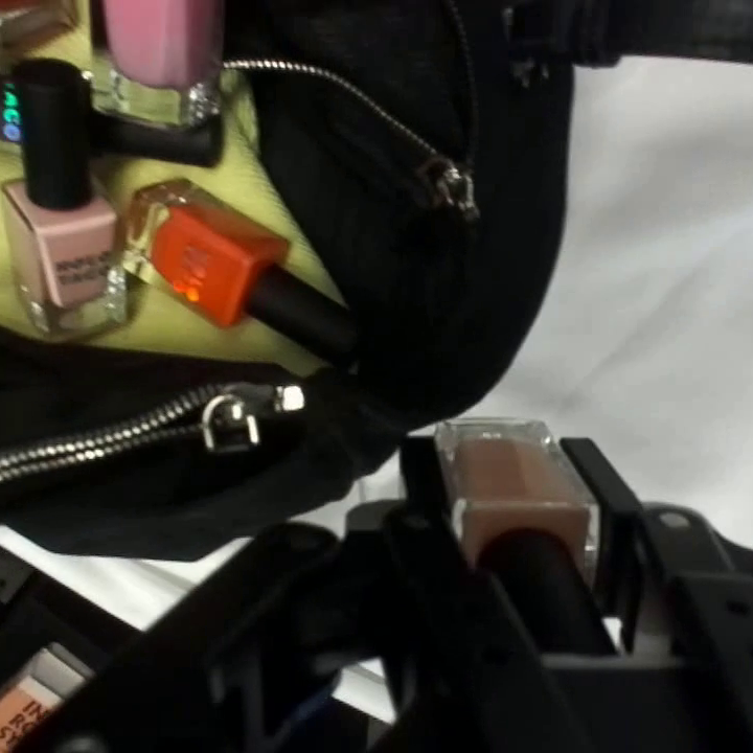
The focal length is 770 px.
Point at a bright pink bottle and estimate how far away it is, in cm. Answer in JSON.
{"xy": [163, 41], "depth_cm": 20.0}
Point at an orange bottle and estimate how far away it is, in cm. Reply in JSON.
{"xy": [218, 255], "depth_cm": 22.5}
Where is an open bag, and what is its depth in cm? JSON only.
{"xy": [463, 315], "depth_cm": 21.2}
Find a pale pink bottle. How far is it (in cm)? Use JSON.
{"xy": [70, 250], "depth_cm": 22.1}
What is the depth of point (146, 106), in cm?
21.3
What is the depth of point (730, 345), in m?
0.28
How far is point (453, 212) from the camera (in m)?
0.22
